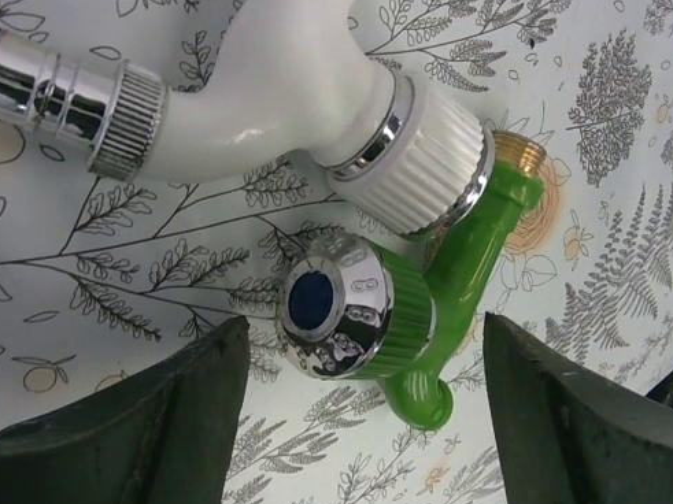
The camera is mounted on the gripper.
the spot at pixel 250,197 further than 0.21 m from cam no
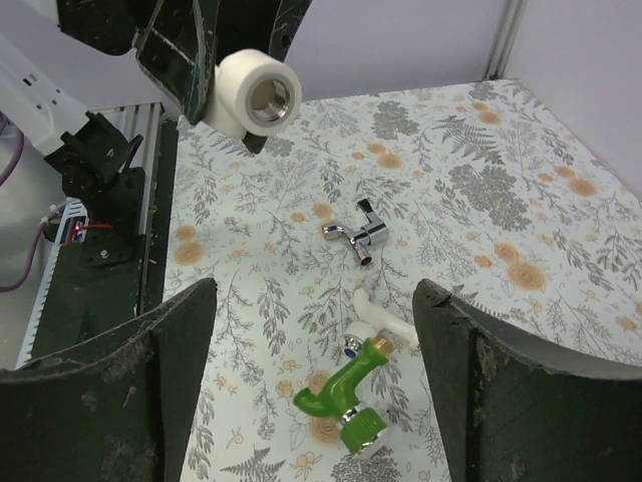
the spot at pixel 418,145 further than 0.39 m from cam yes
